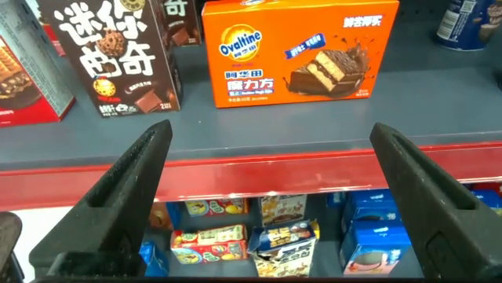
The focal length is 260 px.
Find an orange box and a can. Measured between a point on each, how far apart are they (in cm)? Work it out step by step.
Orange box: at (295, 49), depth ≈ 24.8 cm
Can: at (471, 20), depth ≈ 34.7 cm
Offset in the image plane ≈ 26.4 cm
Depth offset = 34.7 - 24.8 = 9.9 cm
Distance = √(offset in the image plane² + depth offset²) = √(26.4² + 9.9²) = 28.2 cm
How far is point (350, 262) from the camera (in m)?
0.49
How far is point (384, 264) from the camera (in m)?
0.49
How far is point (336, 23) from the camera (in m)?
0.23
